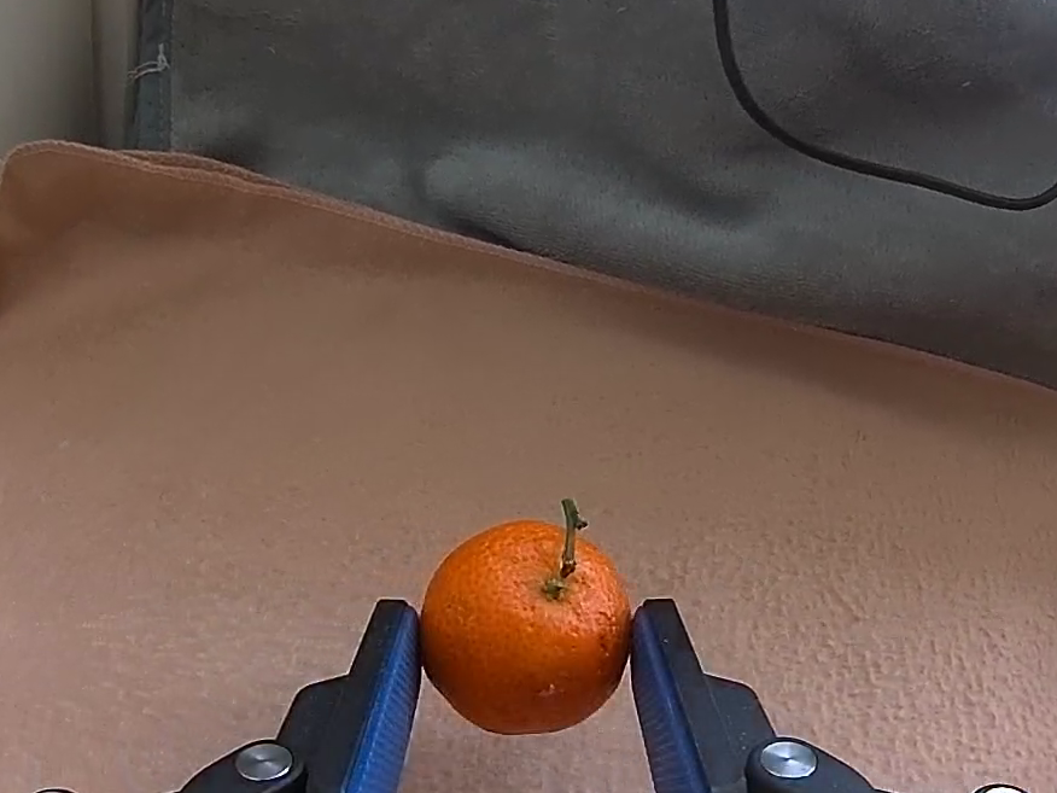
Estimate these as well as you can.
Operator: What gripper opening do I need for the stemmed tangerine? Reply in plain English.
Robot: Best guess: 3.5 cm.
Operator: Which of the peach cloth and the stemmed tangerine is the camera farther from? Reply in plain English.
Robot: The peach cloth, it's more distant.
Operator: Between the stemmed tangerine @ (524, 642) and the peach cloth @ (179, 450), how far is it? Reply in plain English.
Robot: That's roughly 11.8 cm.
